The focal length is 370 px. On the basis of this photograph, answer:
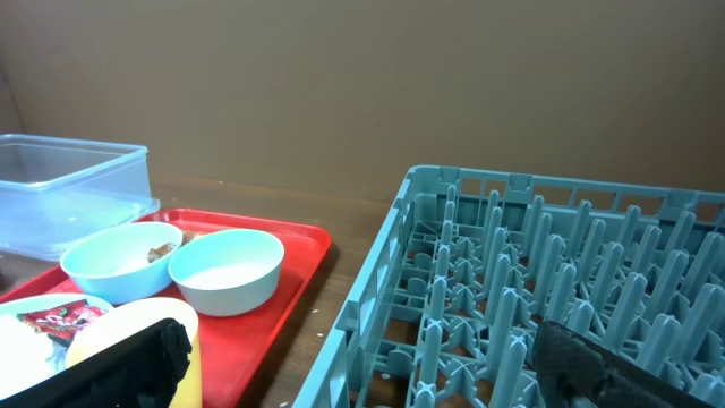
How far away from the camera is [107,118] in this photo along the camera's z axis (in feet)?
2.498

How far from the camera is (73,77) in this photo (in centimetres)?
74.5

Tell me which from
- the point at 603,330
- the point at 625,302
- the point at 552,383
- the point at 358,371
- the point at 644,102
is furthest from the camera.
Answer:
the point at 644,102

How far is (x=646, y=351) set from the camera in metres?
0.269

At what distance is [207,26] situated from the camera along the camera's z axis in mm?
618

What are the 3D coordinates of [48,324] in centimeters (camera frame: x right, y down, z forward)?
(-27.1, 10.6, 31.8)

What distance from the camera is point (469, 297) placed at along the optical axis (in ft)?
1.220

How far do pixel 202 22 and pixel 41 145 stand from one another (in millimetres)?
350

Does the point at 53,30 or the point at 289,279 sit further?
the point at 53,30

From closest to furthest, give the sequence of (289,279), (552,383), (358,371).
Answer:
1. (552,383)
2. (358,371)
3. (289,279)

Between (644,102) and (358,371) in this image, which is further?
(644,102)

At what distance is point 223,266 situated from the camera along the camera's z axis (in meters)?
0.437

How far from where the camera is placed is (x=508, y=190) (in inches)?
19.97

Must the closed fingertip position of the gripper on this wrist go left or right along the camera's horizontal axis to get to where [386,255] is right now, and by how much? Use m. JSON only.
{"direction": "right", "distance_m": 0.026}

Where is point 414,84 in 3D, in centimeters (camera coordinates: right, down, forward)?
(8.4, -18.1, 55.9)

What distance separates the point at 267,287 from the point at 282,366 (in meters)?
0.084

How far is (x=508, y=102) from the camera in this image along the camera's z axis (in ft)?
1.747

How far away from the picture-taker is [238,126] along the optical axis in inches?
26.65

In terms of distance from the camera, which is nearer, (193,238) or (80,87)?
(193,238)

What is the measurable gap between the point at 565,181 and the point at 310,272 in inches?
13.73

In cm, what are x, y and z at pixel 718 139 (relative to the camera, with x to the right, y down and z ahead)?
(47.1, -8.3, 47.7)

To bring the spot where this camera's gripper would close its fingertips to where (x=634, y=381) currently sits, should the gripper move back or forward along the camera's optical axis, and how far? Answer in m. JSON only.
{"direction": "back", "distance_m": 0.032}

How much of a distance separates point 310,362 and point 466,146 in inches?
15.68

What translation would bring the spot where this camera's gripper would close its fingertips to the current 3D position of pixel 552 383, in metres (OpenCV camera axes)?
(0.046, 0.008, -0.009)

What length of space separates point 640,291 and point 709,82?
344 mm

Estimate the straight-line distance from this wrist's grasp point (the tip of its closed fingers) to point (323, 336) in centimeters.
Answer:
28.1

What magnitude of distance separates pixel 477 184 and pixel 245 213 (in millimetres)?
368
